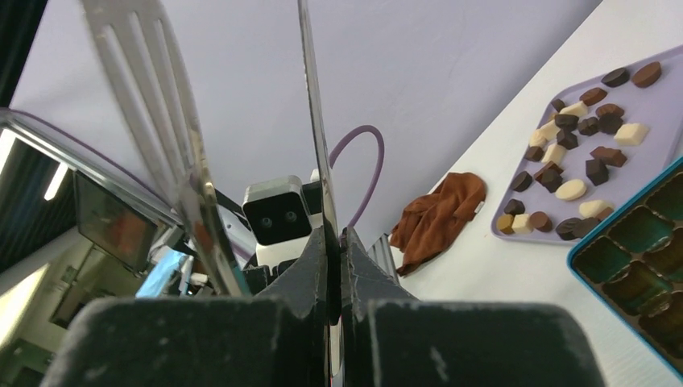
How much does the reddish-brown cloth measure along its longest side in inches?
8.7
